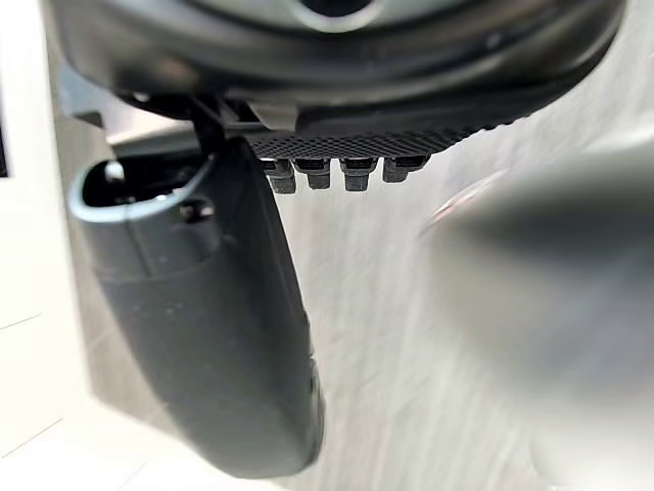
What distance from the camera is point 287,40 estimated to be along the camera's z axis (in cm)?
4.3

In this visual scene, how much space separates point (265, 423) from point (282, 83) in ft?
0.219

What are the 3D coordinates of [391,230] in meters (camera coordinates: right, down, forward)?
(0.127, -0.040, 0.677)

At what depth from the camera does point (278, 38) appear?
43mm

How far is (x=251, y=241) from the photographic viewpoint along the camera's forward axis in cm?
5.7

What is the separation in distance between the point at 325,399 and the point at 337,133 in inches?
35.26

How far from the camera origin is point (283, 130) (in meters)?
0.069

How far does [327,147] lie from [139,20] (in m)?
0.048

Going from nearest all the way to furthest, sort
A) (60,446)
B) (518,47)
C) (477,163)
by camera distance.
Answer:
(518,47) → (477,163) → (60,446)

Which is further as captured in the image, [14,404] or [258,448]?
[14,404]

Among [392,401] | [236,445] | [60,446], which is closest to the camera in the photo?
[236,445]

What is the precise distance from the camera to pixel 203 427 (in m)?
0.065

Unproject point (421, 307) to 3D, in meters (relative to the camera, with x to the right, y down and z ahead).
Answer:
(0.198, 0.132, 0.697)

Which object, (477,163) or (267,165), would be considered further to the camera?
(477,163)

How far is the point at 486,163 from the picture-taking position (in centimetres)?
58.1

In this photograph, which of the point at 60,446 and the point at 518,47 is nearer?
the point at 518,47

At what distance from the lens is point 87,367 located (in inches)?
44.47

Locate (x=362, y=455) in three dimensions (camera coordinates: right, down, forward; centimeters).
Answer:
(7.8, 57.0, 85.2)

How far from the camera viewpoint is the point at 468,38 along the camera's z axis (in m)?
0.044

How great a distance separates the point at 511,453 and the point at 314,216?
27.96 inches

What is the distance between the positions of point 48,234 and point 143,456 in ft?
2.527

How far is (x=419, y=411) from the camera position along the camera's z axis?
76.1 centimetres

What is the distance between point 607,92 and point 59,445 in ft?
5.575
